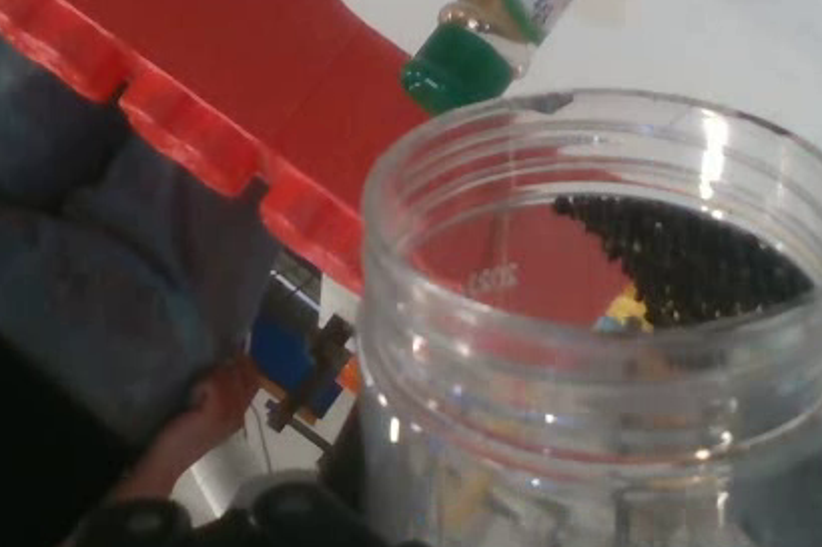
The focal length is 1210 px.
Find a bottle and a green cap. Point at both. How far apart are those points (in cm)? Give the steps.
Bottle: pixel (486, 39), depth ≈ 41.5 cm
Green cap: pixel (456, 71), depth ≈ 41.1 cm
Offset across the image ≈ 1.6 cm
Depth offset = 41.5 - 41.1 = 0.4 cm
Distance = sqrt(offset across the image^2 + depth offset^2) = sqrt(1.6^2 + 0.4^2) = 1.6 cm
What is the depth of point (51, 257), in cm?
109.0
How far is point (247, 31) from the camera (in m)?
0.98
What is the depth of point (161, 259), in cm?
111.9
